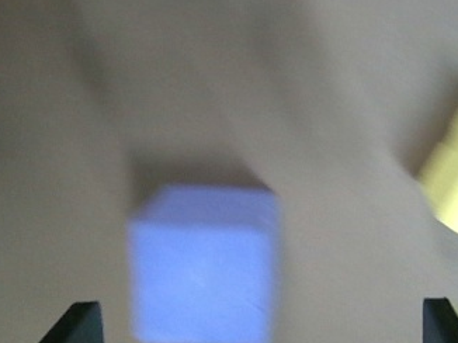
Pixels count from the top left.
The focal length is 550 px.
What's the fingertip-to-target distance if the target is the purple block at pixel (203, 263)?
Measured at the fingertips, my distance to the purple block at pixel (203, 263) is 8.3 centimetres.
